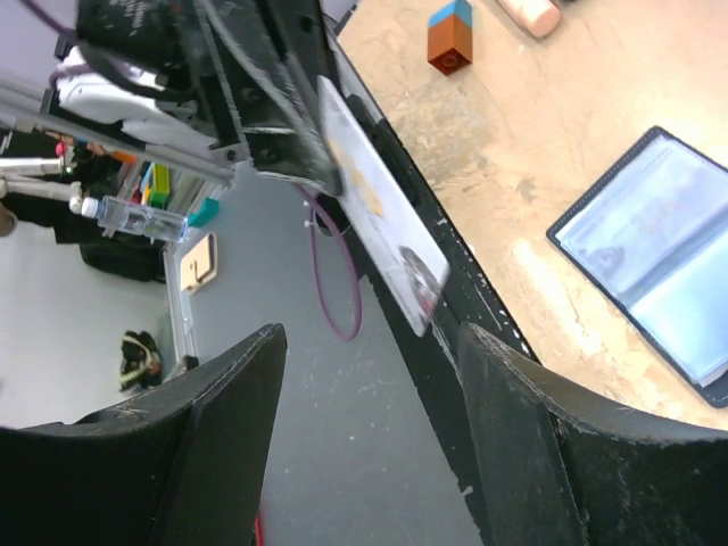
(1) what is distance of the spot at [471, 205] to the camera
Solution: 407 mm
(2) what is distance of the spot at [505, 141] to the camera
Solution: 391 mm
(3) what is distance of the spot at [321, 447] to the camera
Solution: 490 mm
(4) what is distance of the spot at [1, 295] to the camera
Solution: 2259 mm
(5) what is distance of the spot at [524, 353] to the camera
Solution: 344 mm
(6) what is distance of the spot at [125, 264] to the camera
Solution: 2664 mm
